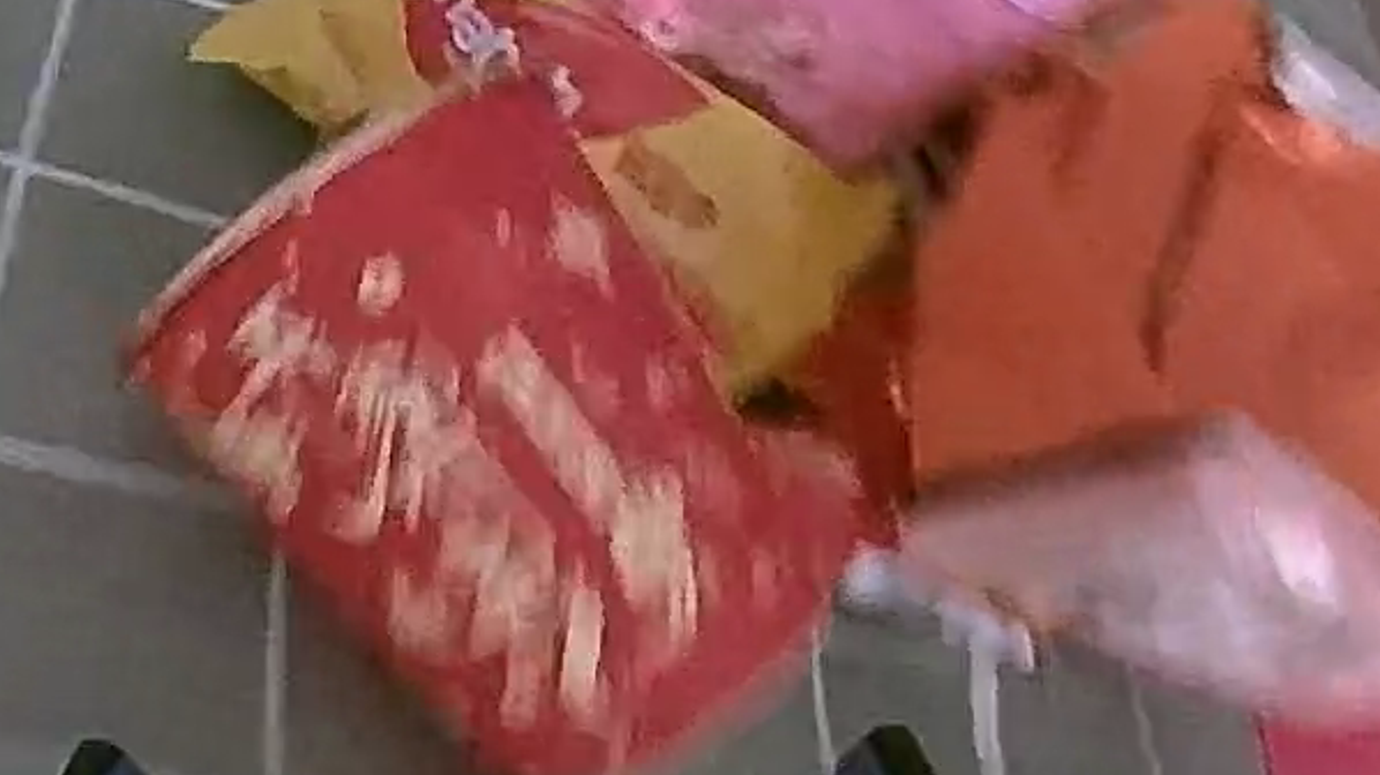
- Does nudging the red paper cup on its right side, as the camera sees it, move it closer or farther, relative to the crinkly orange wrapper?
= farther
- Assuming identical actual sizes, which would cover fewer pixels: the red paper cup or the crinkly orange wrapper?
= the crinkly orange wrapper
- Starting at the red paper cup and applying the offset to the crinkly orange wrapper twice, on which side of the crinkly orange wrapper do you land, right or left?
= right
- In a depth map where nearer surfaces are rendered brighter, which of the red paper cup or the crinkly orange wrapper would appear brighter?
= the red paper cup
